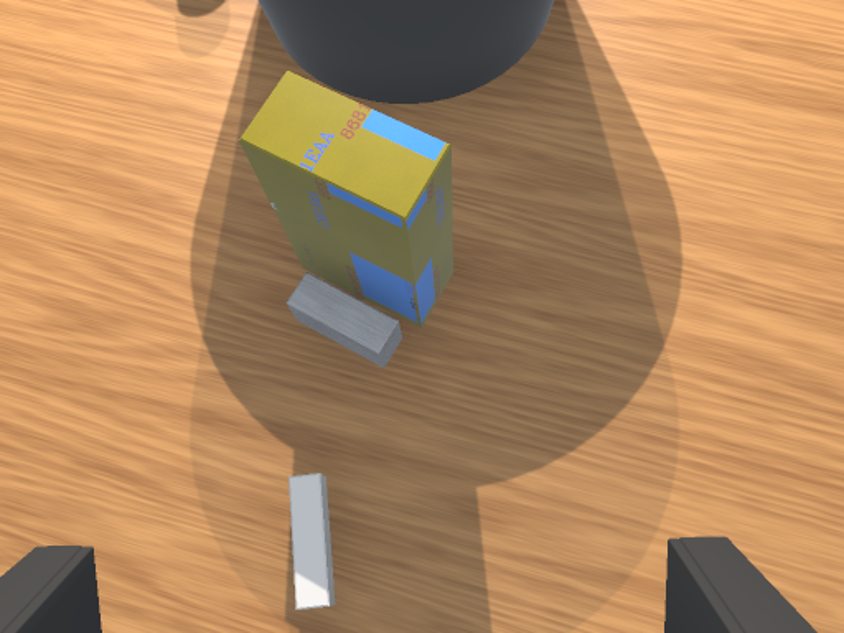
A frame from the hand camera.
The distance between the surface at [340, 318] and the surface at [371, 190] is 0.103m.
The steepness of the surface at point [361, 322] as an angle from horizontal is 0°.
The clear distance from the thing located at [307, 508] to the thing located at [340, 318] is 0.059m.
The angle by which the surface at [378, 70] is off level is 84°.
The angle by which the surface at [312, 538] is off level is 0°.
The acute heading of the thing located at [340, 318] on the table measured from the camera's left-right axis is 30°.
